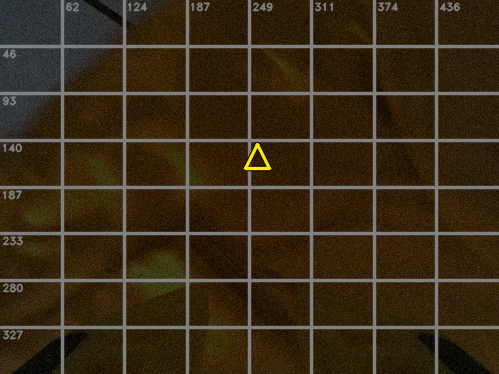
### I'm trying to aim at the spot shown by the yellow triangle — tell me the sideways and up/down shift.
right 0.3 centimetres, then up 1.9 centimetres

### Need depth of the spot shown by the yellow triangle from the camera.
15.3 centimetres

